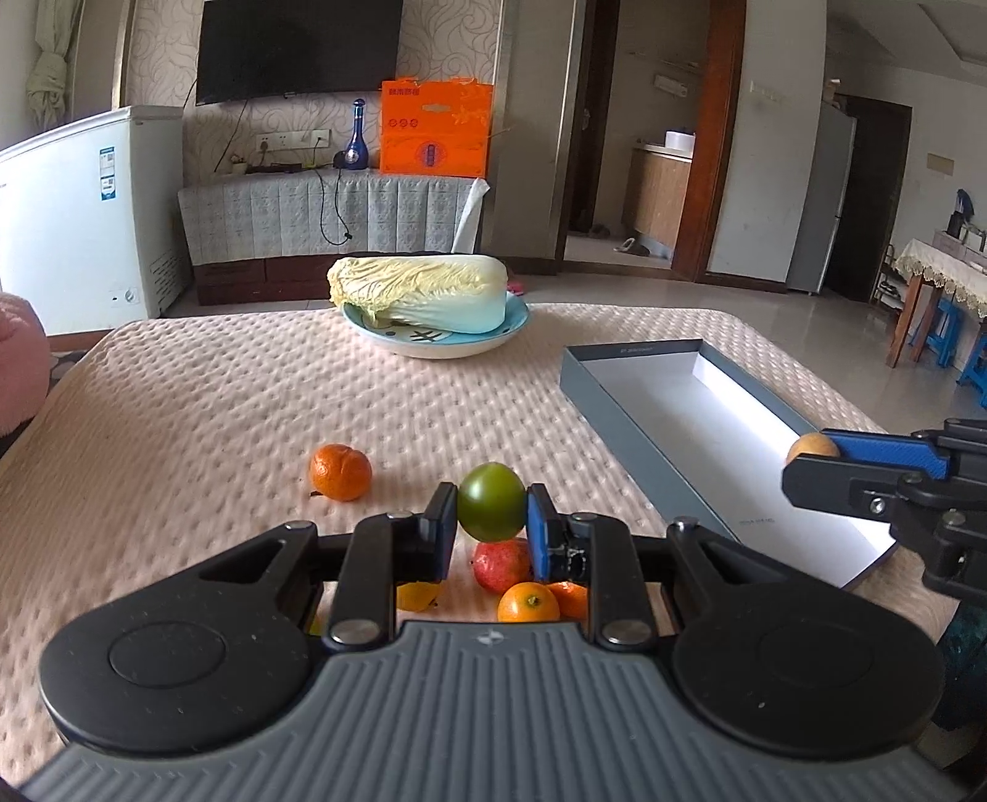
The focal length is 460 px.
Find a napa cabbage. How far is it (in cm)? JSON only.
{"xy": [419, 293], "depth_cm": 46.4}
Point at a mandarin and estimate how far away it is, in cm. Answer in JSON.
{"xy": [340, 472], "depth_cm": 27.2}
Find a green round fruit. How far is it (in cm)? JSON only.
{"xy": [491, 509], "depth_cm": 14.7}
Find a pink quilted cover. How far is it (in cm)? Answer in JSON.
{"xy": [216, 400], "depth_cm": 36.0}
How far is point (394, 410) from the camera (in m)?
0.379
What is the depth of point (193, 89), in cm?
144.7
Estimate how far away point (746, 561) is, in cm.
7.7
